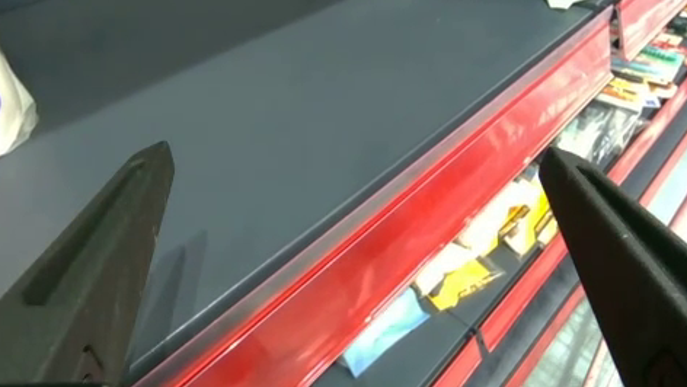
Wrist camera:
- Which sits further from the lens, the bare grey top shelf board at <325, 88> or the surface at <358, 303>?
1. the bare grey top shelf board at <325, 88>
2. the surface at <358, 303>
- 1
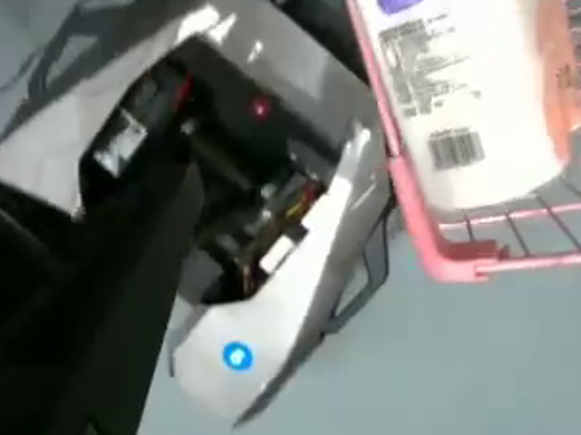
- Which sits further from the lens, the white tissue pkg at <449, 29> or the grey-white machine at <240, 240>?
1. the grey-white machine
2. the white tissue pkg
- 1
